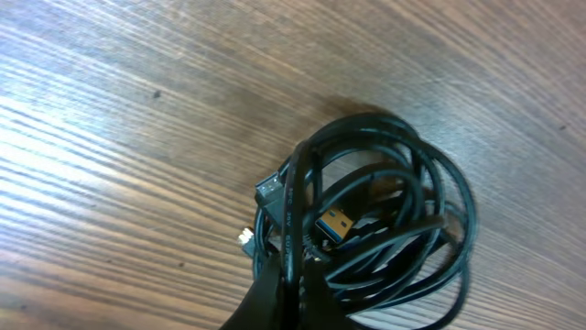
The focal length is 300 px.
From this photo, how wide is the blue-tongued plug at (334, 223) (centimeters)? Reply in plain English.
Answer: The real width of the blue-tongued plug at (334, 223) is roughly 1.7 cm.
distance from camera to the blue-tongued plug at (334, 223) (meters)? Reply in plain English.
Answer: The estimated depth of the blue-tongued plug at (334, 223) from the camera is 0.161 m.
